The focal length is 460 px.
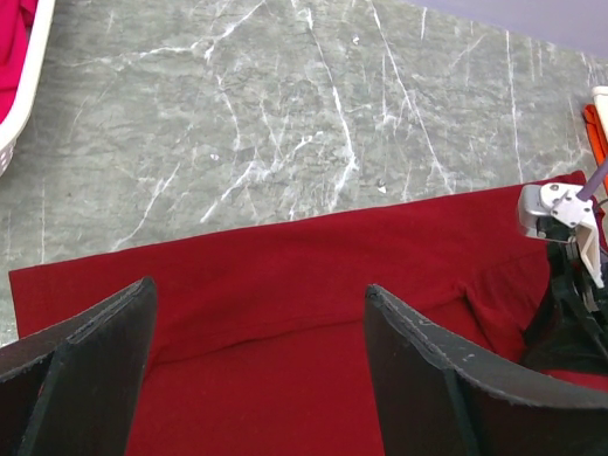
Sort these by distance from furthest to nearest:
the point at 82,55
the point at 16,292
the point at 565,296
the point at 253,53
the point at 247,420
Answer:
1. the point at 253,53
2. the point at 82,55
3. the point at 565,296
4. the point at 247,420
5. the point at 16,292

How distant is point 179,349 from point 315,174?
0.213 m

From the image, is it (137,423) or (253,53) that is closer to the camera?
(137,423)

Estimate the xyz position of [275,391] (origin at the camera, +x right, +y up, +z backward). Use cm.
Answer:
(-2.3, -12.8, -35.5)

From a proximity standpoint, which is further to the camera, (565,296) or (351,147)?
(351,147)

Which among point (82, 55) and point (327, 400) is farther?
point (82, 55)

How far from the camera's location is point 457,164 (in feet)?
1.782

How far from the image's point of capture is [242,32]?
0.486m

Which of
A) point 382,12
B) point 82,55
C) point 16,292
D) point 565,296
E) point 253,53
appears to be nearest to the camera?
point 16,292

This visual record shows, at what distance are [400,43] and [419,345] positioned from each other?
0.560m

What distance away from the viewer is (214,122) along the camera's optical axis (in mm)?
429

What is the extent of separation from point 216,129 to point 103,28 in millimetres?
141

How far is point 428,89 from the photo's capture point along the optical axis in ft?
1.878

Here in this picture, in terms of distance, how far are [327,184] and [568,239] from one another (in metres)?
0.210

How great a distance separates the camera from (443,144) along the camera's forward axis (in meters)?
0.546

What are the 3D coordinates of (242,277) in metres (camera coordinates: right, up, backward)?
(-0.051, -0.041, -0.374)

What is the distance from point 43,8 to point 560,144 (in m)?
0.627

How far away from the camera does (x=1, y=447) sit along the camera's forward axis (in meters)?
0.065

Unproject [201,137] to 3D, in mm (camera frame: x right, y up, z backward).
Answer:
(-94, 83, -417)

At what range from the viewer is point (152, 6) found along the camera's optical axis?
0.451 meters

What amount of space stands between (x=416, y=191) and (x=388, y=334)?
15.76 inches

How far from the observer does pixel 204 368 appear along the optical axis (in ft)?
1.112

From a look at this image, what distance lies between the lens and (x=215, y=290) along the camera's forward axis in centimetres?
36.0
